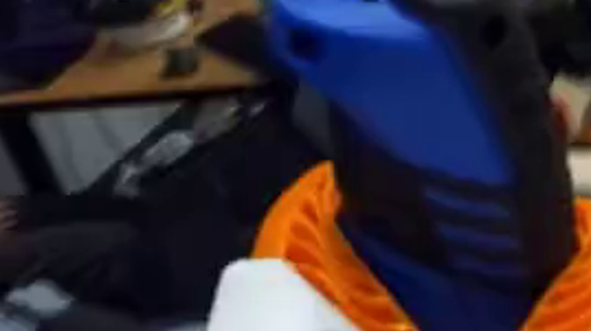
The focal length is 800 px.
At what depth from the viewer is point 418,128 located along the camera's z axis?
156mm

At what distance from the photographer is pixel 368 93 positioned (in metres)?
0.156

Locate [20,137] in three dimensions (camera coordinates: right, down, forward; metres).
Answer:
(-0.839, -0.093, 2.720)

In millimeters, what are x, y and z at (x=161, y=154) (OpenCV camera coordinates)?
(-504, -45, 3278)

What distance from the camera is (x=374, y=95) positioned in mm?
155

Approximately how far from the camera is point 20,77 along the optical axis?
2.000 m

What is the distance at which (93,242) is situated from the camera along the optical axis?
186.7cm

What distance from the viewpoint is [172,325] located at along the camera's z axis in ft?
1.692

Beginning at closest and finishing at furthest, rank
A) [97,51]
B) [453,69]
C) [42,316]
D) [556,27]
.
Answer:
[453,69] < [42,316] < [97,51] < [556,27]

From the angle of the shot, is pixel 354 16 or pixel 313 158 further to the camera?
pixel 313 158

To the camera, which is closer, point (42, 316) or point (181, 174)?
point (42, 316)

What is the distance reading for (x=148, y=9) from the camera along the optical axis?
196.4cm

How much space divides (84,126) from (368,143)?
3.047 meters

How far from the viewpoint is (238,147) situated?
3.729ft

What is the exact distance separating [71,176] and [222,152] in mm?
2020

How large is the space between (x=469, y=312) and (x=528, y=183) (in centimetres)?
3.2

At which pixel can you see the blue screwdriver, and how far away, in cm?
(429, 132), 15.6 cm

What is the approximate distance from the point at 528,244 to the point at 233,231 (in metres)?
0.862
